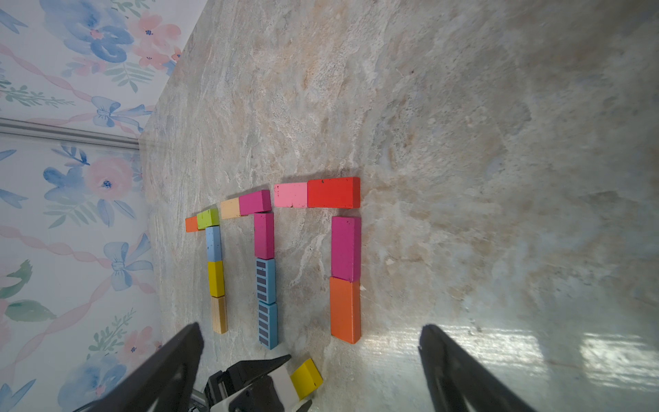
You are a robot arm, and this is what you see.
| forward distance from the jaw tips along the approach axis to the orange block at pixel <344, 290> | 5 in |
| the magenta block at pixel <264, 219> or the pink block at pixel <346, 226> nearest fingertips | the pink block |
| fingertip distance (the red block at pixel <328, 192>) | 7 in |
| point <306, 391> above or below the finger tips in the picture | below |
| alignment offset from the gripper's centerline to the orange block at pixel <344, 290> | 1 in to the right, then 4 in down |
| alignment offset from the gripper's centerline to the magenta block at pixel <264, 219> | 3 in to the left, then 3 in down |
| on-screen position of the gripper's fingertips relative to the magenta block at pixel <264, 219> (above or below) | below |
